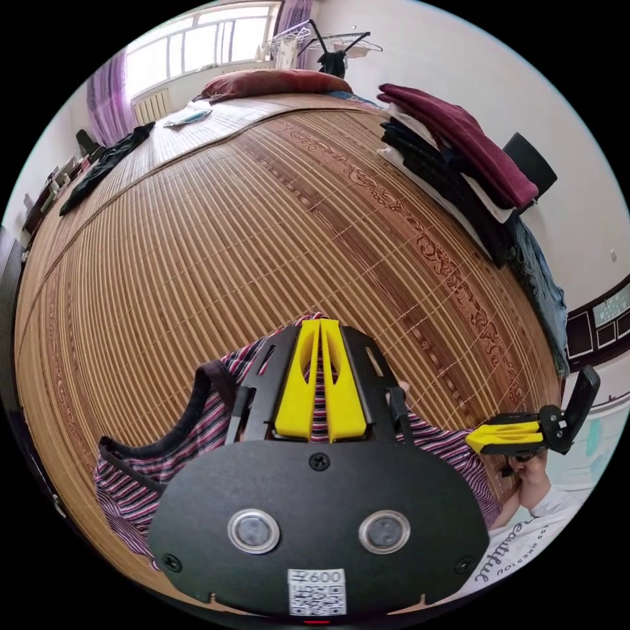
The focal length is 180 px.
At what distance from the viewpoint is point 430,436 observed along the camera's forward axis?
20.5 centimetres

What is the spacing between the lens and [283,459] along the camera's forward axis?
46 millimetres

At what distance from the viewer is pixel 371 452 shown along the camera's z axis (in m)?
0.047

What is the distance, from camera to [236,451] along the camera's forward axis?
46 millimetres
